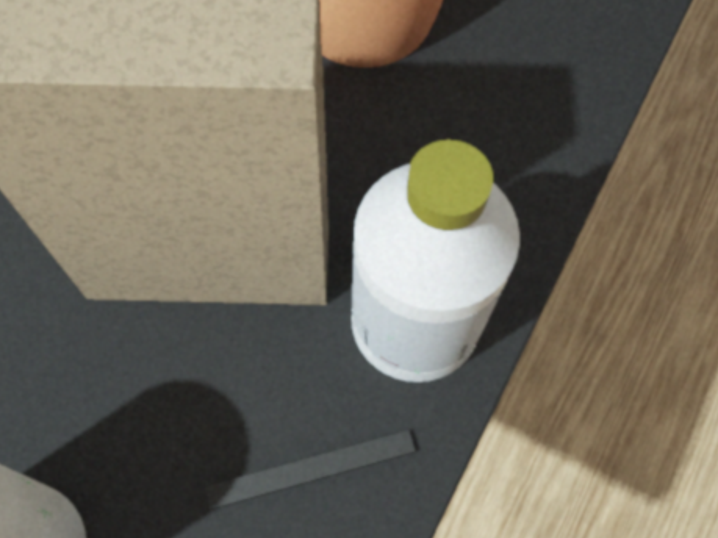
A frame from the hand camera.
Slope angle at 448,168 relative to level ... 0°
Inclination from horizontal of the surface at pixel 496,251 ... 57°
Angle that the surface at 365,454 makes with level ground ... 1°
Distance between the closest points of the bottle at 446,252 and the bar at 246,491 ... 2.6 cm
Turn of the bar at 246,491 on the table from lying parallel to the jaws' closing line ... 15°
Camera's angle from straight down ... 22°
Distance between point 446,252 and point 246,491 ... 16.7 cm
